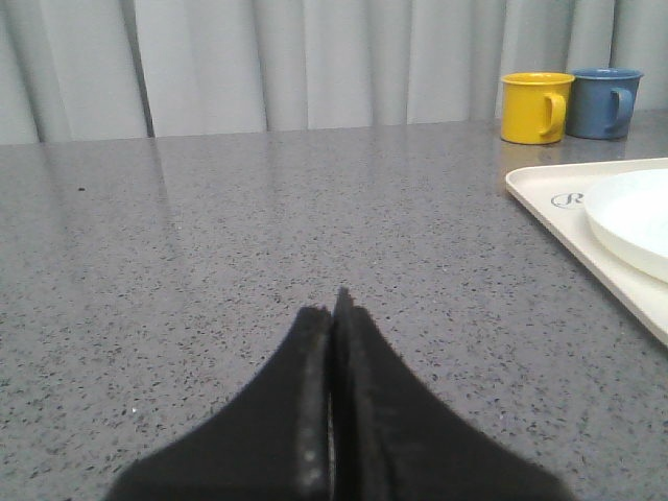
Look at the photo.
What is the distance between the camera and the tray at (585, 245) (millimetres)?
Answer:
336
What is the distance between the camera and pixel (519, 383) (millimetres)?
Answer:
224
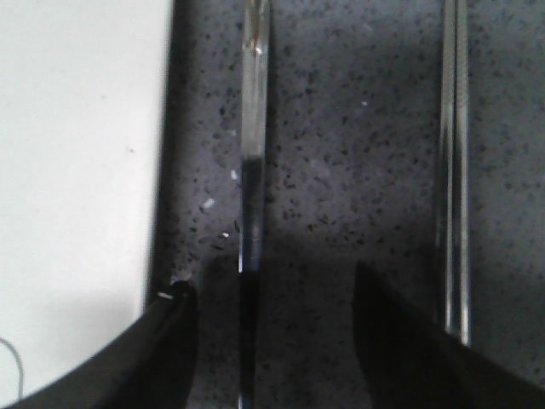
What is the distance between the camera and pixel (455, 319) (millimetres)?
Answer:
134
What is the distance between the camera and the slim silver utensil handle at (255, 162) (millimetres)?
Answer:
135
